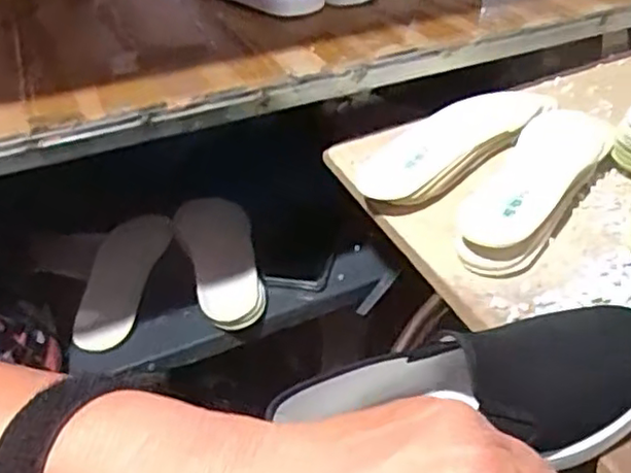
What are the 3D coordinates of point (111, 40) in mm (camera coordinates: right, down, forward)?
(-239, -232, 803)

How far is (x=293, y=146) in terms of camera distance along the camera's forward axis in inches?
41.29

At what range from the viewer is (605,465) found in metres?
0.399

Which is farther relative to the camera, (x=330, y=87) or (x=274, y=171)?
(x=274, y=171)

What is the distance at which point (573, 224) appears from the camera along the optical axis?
57.0 centimetres

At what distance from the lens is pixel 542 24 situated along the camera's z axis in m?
0.734

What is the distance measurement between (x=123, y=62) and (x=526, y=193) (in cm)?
44.8

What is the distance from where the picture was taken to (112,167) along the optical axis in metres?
1.011

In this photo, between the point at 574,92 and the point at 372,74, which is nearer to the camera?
the point at 372,74

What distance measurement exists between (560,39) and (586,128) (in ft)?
0.610

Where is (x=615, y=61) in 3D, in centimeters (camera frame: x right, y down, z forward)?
(38.2, -22.3, 81.0)

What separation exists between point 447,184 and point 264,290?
317 mm

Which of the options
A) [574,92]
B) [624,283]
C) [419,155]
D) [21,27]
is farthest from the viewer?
[21,27]

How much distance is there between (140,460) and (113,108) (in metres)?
0.477

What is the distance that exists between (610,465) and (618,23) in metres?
0.567

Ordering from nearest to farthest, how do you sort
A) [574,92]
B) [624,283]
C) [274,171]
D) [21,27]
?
1. [624,283]
2. [574,92]
3. [21,27]
4. [274,171]

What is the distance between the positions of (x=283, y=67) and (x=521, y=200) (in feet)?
0.924

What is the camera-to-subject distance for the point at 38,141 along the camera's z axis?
60.8cm

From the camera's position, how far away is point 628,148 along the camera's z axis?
0.589m

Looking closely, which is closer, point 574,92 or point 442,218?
point 442,218

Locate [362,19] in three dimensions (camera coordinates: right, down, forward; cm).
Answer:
(5.9, -26.9, 81.0)

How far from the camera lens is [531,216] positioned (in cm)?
54.8

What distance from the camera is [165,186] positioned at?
1018 millimetres
